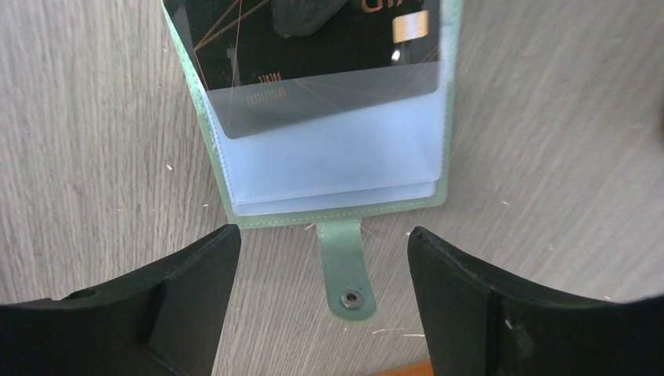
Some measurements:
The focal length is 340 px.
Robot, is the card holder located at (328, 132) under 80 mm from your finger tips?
Yes.
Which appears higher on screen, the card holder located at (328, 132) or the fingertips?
The card holder located at (328, 132).
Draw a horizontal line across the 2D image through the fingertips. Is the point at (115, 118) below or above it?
Above.
